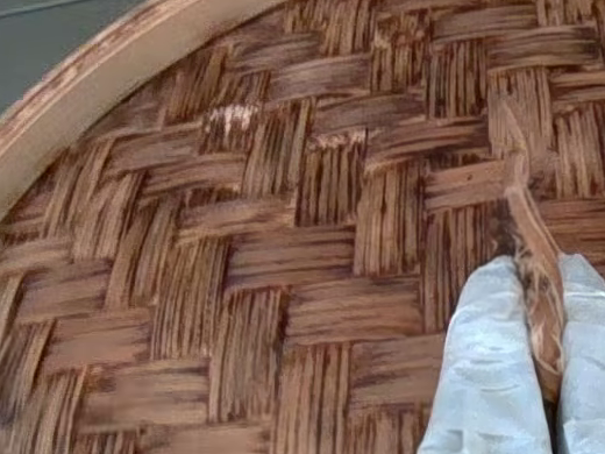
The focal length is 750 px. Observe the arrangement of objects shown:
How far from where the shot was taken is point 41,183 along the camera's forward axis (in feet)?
0.61

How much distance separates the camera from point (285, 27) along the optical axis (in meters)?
0.19

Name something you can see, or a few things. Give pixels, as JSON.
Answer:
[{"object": "thin twisted bamboo handle", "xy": [539, 247]}, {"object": "lid", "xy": [249, 342]}]

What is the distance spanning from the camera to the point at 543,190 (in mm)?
141

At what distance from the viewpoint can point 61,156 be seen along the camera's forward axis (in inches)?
7.49

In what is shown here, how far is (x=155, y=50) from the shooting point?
195mm

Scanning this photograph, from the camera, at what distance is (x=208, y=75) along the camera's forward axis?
0.19 meters
